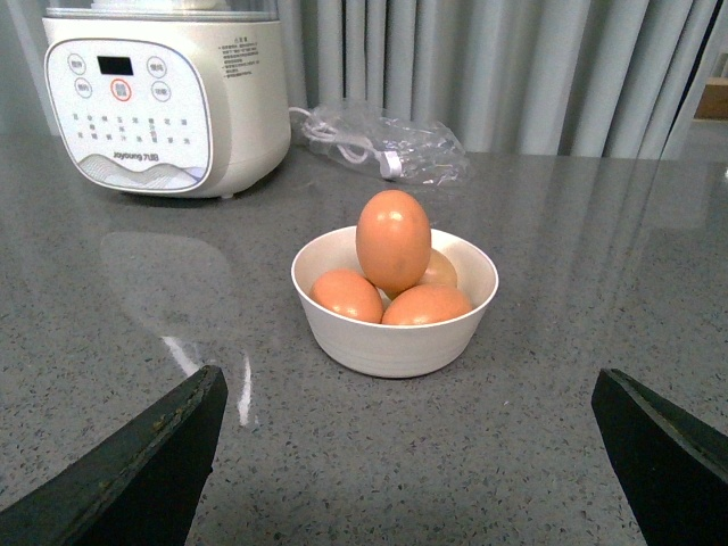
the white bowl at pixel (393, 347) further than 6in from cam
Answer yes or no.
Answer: yes
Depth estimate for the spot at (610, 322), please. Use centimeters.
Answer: approx. 30cm
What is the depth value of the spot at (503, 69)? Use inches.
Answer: approx. 24in
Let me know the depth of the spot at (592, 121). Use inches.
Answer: approx. 25in
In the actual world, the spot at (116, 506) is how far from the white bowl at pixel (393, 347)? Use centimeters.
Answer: approx. 17cm
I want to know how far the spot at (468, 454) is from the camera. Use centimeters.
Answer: approx. 21cm
